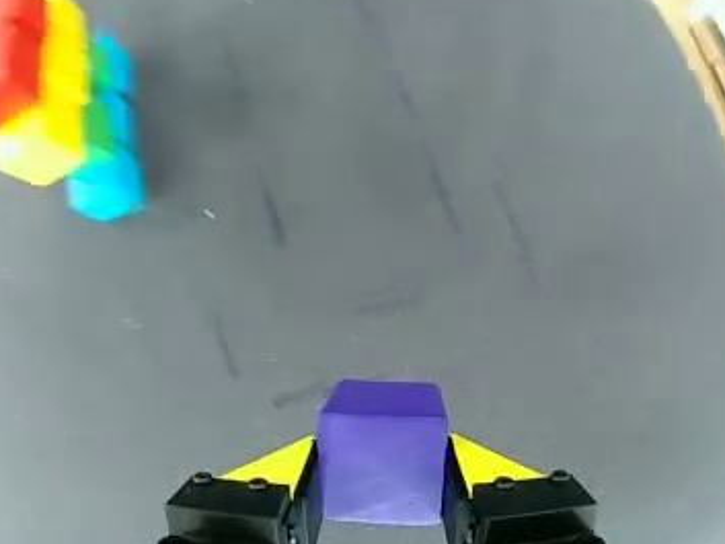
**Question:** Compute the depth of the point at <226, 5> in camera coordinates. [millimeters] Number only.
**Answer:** 232

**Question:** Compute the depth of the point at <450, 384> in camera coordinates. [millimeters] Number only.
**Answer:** 211

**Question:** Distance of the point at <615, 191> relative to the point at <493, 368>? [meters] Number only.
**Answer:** 0.123

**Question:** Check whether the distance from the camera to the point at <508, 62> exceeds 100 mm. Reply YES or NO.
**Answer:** YES

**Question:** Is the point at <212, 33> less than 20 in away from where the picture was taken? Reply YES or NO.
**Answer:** YES

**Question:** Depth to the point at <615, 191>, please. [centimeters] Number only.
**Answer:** 21.5

